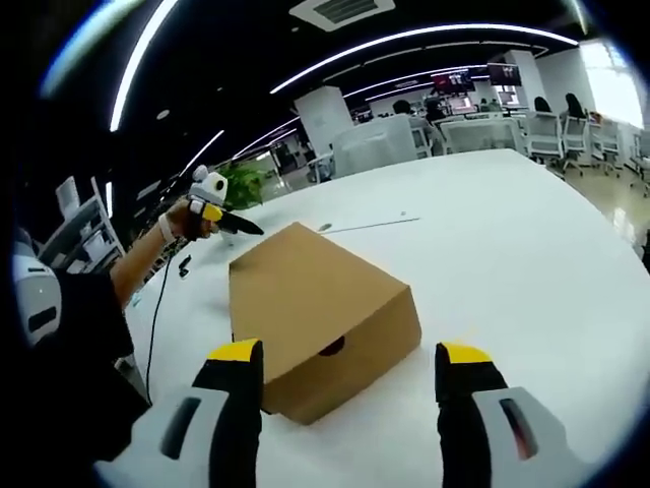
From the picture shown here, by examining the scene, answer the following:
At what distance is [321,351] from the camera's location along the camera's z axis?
133mm

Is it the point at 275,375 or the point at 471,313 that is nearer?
the point at 275,375

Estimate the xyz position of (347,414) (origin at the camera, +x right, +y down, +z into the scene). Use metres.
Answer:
(0.008, 0.163, 0.162)

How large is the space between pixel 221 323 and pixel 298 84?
207.69 inches

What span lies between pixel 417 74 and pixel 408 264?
612.4 cm

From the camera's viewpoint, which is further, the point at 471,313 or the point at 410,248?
the point at 410,248

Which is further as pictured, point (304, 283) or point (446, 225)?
point (446, 225)

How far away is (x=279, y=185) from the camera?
17.565 ft

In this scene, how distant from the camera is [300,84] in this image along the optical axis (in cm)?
386.7

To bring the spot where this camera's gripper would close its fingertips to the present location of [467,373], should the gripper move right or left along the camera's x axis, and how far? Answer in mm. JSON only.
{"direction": "right", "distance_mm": 43}

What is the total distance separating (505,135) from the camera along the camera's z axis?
0.649 meters

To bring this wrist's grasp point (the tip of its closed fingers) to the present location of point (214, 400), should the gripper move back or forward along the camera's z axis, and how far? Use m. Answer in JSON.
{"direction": "back", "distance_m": 0.076}

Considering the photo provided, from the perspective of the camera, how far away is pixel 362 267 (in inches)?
7.93

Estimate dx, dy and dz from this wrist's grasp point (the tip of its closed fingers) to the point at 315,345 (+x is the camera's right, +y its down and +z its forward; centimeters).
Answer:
(-2.9, 1.3, 1.1)

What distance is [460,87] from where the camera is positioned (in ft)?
6.970

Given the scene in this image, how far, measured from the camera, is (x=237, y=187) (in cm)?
71.5

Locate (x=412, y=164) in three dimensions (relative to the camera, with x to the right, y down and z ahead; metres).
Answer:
(0.317, -0.364, 0.838)

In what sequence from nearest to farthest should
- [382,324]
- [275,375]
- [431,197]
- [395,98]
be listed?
1. [275,375]
2. [382,324]
3. [431,197]
4. [395,98]

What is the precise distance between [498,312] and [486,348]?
4.9 cm

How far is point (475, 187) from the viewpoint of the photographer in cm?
45.3

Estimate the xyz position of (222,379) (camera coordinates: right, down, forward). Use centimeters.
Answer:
(-4.8, 5.4, 6.5)

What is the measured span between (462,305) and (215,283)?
1.966 feet

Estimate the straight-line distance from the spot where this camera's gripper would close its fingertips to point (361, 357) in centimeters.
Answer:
4.0

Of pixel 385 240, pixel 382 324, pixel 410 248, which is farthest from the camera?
pixel 385 240

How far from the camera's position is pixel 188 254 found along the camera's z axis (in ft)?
3.503

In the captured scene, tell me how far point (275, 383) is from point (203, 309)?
0.434m
